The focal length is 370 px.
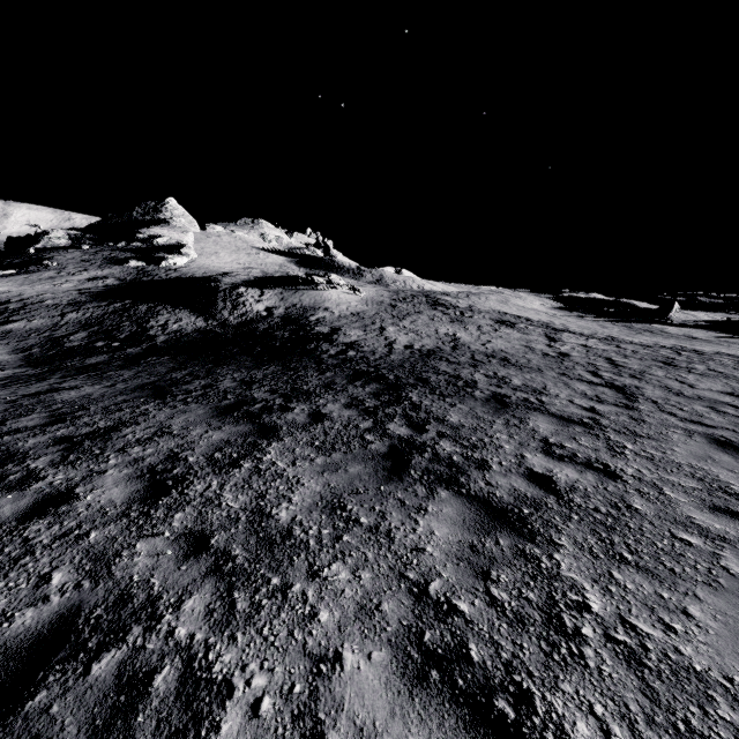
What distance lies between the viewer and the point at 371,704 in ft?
6.97

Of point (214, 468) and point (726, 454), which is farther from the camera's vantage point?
point (726, 454)

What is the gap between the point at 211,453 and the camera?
5.52m

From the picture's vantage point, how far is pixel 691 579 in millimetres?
3217

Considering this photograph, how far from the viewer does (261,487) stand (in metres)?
4.52

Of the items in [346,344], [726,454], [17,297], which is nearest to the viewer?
[726,454]

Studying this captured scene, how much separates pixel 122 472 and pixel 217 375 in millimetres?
6703

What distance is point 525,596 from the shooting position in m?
2.96

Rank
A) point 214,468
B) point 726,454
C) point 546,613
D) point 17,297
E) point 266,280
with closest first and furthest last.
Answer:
point 546,613
point 214,468
point 726,454
point 17,297
point 266,280

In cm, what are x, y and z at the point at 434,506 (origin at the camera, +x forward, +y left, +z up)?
(418, -74, -155)

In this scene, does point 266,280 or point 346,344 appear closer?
point 346,344

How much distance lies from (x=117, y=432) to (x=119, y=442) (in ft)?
1.91

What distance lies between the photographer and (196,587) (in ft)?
9.66

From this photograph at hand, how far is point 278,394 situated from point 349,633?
6.83 m

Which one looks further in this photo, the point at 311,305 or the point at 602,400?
the point at 311,305

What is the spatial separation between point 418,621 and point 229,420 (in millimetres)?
5338

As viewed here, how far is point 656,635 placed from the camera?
8.71ft

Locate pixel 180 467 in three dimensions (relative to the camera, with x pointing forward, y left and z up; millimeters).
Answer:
(5047, 2579, -1333)

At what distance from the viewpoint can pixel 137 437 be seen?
6121 millimetres

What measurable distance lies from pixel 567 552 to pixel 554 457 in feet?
7.48

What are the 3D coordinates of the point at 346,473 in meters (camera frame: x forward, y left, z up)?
(4.92, 0.30, -1.39)

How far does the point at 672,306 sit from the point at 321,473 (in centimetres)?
5421

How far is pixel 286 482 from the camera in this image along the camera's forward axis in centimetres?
468
